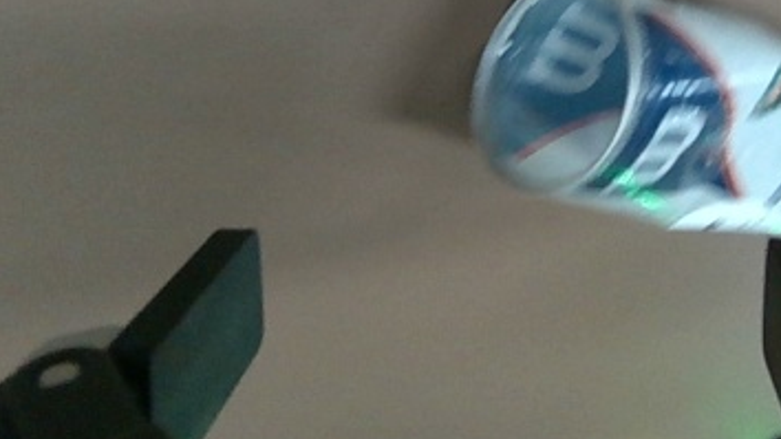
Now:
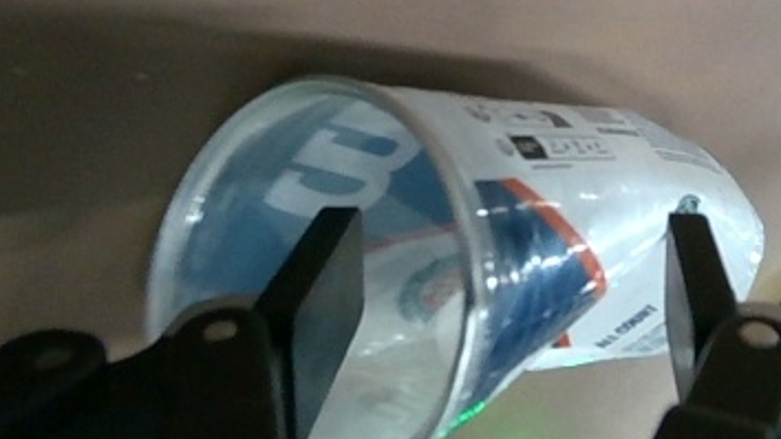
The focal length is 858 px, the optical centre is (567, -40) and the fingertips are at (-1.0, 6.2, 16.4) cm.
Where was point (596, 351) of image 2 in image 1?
[766, 212]
